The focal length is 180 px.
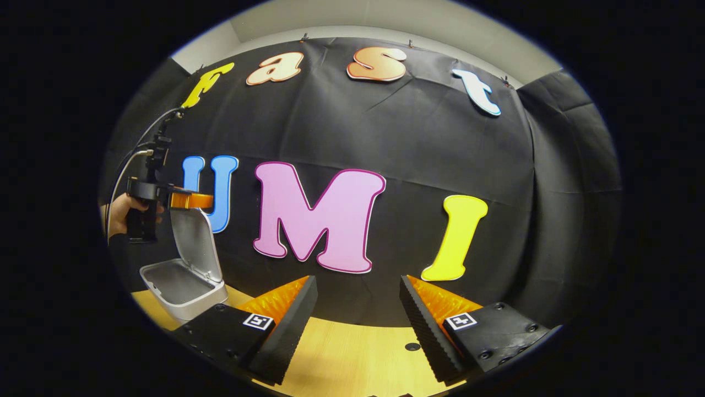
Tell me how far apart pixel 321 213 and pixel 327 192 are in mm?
61

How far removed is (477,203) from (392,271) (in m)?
0.33

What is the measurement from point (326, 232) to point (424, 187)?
28.1 centimetres

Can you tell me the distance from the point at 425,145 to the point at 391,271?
39.7 centimetres

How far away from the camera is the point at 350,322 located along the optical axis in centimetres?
49.3

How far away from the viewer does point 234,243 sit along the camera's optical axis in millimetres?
469

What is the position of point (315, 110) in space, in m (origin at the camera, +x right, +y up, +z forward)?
(-0.110, 0.301, 0.429)

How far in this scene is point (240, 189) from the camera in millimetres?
445

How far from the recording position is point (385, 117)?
0.42 m

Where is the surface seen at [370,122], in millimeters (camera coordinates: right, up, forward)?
(44, 246, 426)

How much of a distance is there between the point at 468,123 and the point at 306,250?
2.135ft

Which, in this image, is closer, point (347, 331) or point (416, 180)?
point (416, 180)

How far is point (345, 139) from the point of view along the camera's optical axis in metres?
0.43

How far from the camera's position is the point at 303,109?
43.0 centimetres

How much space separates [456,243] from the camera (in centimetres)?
43.3

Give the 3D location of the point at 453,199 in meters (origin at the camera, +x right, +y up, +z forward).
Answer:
(0.267, 0.009, 0.422)

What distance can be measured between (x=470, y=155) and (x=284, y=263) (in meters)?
0.66

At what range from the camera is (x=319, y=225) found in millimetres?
436

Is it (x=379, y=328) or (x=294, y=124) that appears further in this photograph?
(x=379, y=328)

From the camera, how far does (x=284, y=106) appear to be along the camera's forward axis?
0.43 meters
